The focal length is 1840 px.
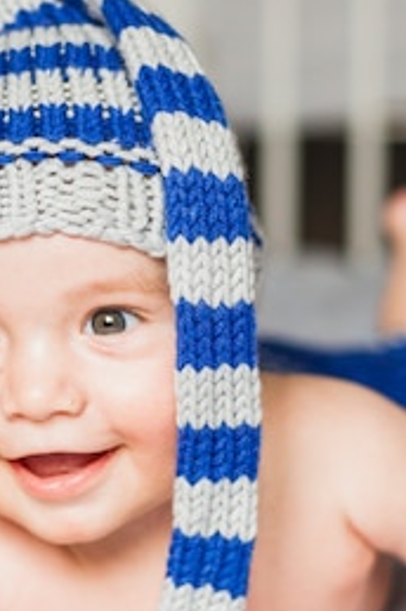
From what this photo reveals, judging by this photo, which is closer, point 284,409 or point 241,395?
point 241,395

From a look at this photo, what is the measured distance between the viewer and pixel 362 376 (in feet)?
3.85

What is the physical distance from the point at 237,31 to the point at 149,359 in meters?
2.02

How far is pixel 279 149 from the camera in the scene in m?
2.66

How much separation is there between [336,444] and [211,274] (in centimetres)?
20

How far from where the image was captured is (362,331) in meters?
1.71

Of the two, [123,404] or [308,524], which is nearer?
[123,404]

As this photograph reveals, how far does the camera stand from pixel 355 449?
0.91 metres

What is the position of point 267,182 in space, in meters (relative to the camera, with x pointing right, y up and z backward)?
(0.10, 0.19, -2.83)

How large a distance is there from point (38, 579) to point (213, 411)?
196 millimetres

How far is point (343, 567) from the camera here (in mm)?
923

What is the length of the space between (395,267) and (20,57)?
0.68 metres

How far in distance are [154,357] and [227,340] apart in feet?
0.14

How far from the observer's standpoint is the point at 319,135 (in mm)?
4098

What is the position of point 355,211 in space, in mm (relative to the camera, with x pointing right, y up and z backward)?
(232, 144, -2823)

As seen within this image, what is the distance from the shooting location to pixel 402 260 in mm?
1451

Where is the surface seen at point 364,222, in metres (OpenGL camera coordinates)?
(0.25, 0.13, -2.84)

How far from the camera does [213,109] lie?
78 centimetres

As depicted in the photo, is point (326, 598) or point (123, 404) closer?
point (123, 404)

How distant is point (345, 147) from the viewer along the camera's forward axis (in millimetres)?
4162

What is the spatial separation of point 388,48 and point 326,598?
75.8 inches
